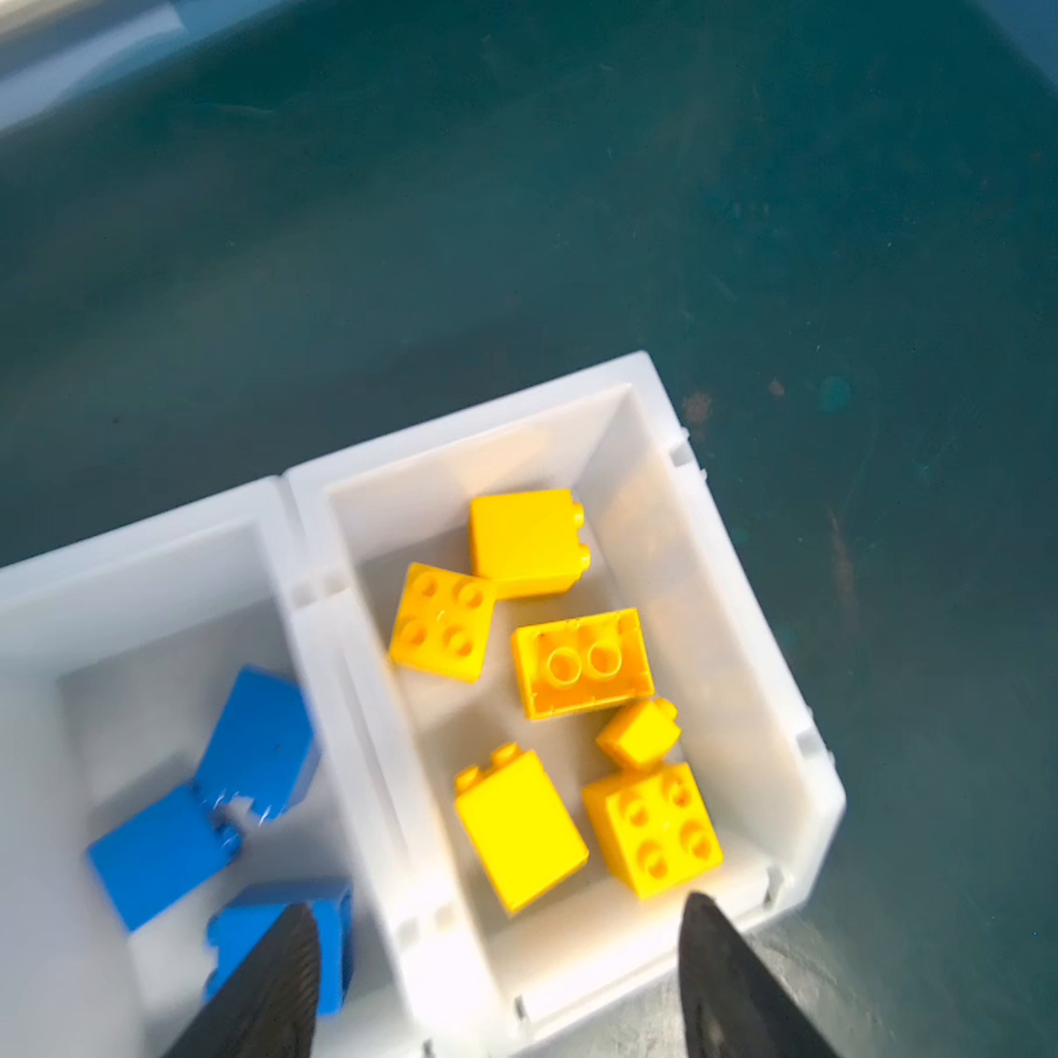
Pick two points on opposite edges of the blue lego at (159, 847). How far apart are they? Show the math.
Actual size ~ 3.0 cm
Edges: (136, 814), (190, 891)
Size in pixels = sqrt((190 - 136)**2 + (891 - 814)**2) = 94 px
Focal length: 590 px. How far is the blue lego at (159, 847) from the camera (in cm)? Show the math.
Depth = focal length * actual size / size in pixels = 590 * 3.0 / 94 = 18.8 cm
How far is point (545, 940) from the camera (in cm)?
20.5
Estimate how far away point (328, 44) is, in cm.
29.3
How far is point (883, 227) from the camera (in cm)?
29.3
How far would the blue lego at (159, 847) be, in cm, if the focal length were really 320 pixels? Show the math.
Depth = focal length * actual size / size in pixels = 320 * 3.0 / 94 = 10.2 cm
